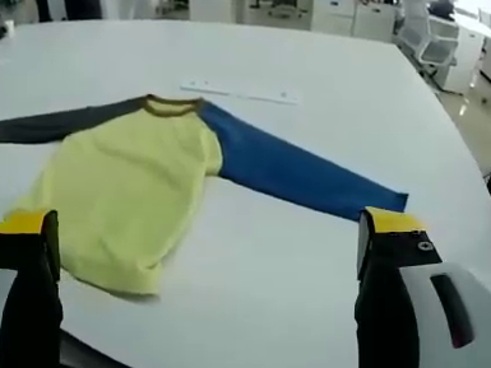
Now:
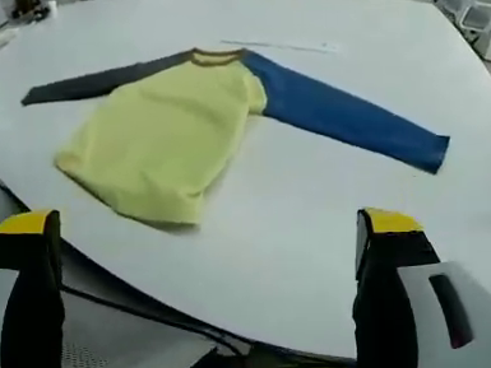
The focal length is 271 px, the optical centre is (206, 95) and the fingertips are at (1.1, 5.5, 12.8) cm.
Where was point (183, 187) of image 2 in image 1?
[140, 257]
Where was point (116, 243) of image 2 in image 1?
[77, 306]
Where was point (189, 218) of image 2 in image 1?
[148, 289]
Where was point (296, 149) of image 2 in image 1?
[254, 214]
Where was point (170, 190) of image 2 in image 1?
[127, 259]
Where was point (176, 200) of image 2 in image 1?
[134, 270]
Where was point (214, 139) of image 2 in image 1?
[171, 203]
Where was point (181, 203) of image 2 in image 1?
[139, 273]
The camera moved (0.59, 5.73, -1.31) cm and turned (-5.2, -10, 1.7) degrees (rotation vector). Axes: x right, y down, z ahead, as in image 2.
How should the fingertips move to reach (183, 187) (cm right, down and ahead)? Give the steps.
Same point in image 1: (140, 257)
Lens distortion: too large to triangulate
Depth ≈ 32.4 cm
Right of the camera ≈ -2.9 cm
Down from the camera ≈ 11.5 cm
Offset = (right, down, depth) − fingertips = (-2.9, 11.5, 32.4) − (1.1, 5.5, 12.8) = (-4.0, 6.0, 19.6) cm
Between the fingers? no
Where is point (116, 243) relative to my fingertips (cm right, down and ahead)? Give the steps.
Same point in image 1: (77, 306)
Lens distortion: too large to triangulate
Depth ≈ 27.6 cm
Right of the camera ≈ -10.7 cm
Down from the camera ≈ 17.7 cm
Offset = (right, down, depth) − fingertips = (-10.7, 17.7, 27.6) − (1.1, 5.5, 12.8) = (-11.8, 12.2, 14.8) cm
Between the fingers? no
